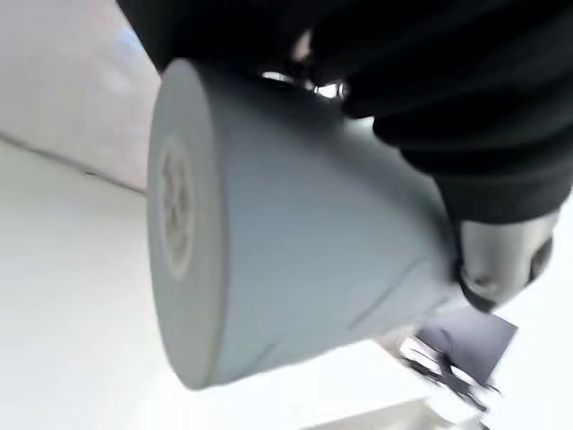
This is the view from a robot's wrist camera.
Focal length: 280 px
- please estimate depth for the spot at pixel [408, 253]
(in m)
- 0.079 meters
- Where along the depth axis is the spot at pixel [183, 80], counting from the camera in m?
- 0.066 meters
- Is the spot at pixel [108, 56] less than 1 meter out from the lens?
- Yep
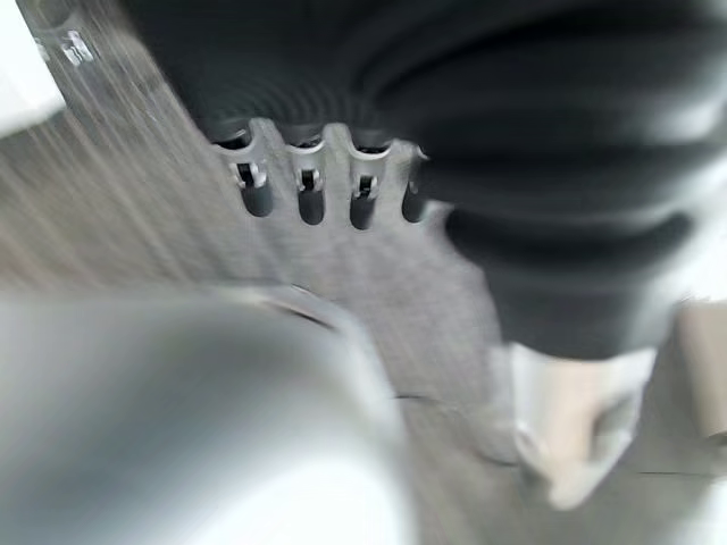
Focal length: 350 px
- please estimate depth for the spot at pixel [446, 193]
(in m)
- 0.065 meters
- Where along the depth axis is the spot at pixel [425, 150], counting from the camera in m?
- 0.063 meters
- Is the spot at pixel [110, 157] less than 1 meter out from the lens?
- Yep
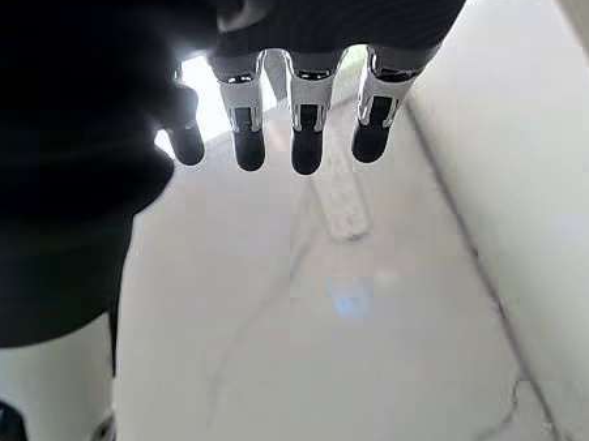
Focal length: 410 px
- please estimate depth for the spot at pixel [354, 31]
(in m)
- 0.091 meters
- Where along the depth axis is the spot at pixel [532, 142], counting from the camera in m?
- 0.358 meters
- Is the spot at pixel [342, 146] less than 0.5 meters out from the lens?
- Nope
